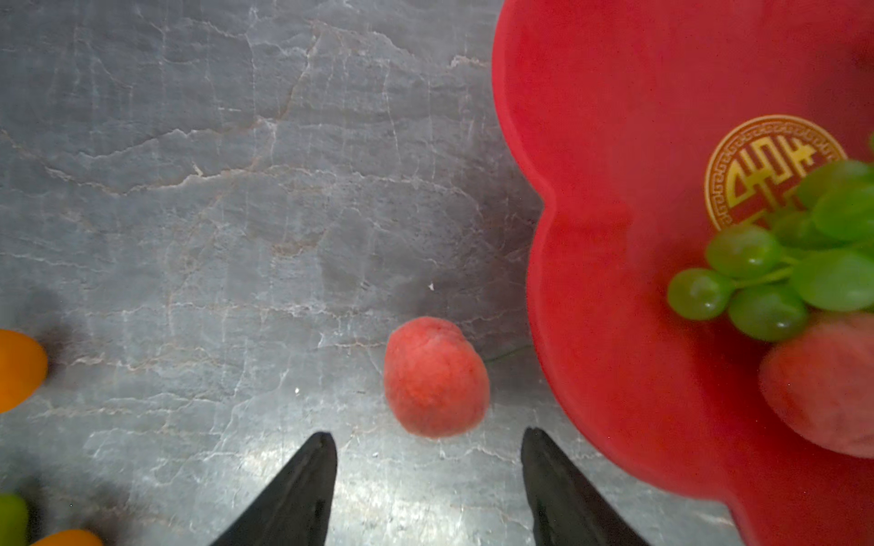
Q1. Turning the picture a quarter turn clockwise, is the gold emblem then below or above the loose peach?
A1. Below

Q2. Would it be a mistake to describe the loose peach as being to the right of the gold emblem in this photo?
A2. Yes

